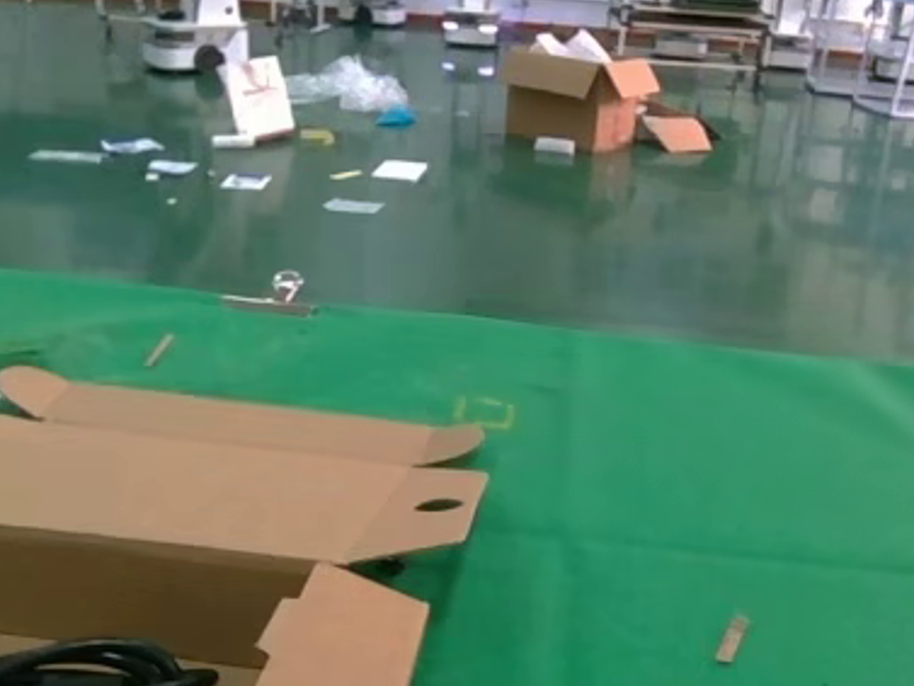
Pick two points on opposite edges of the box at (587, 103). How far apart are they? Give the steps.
Real size ~ 58.5 cm
Opposite edges: (507, 95), (635, 108)
Size in pixels = sqrt((635 - 507)**2 + (108 - 95)**2) = 129 px
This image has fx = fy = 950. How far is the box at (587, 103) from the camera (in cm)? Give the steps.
Distance = focal length * real size / size in pixels = 950 * 58.5 / 129 = 430.8 cm
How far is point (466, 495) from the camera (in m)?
0.487
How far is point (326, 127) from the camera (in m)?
4.404
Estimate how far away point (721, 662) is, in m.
0.435
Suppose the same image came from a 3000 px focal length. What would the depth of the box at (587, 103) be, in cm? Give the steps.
Distance = focal length * real size / size in pixels = 3000 * 58.5 / 129 = 1360.5 cm
